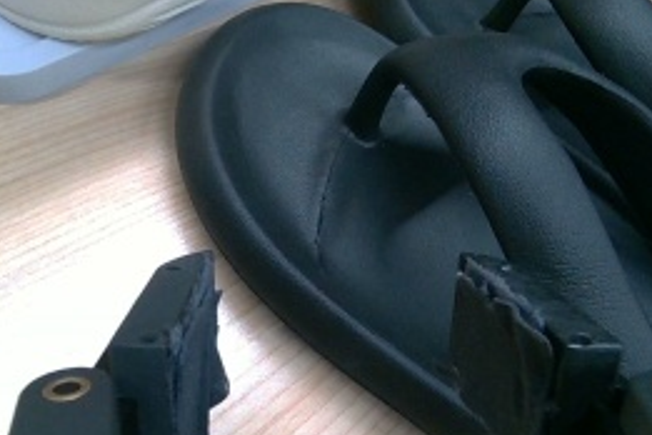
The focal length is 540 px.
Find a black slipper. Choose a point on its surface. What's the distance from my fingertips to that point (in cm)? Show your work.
Where the fingertips would meet: pixel (330, 297), depth ≈ 11.2 cm
Black slipper: pixel (343, 211), depth ≈ 16.8 cm
Forward = object depth − fingertip depth = 16.8 − 11.2 = 5.6 cm
Right of the fingertips ≈ 0.9 cm
Down from the fingertips ≈ -2.6 cm
Straight-line distance = √(forward² + right² + down²) = √(5.6² + 0.9² + (-2.6)²) = 6.2 cm
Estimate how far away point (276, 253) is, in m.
0.15
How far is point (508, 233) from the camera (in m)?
0.13
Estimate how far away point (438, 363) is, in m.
0.15
